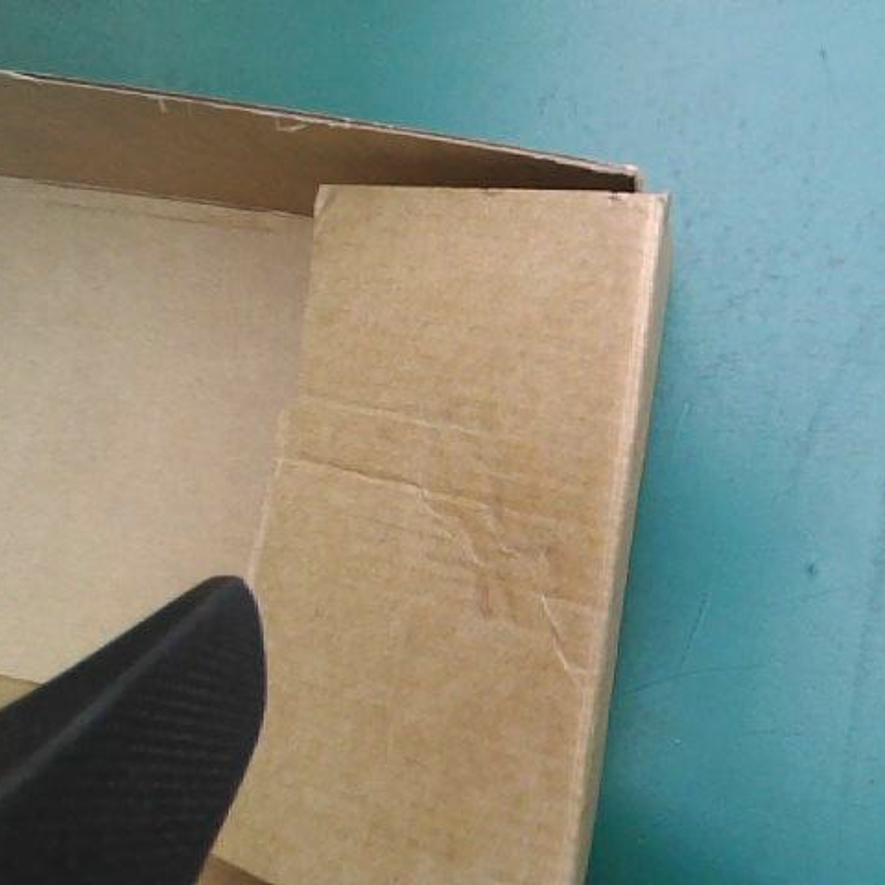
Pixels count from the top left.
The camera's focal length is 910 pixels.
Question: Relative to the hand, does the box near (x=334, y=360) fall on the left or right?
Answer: I'd say left.

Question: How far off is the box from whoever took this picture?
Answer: The box sits about 23.6 centimeters away.

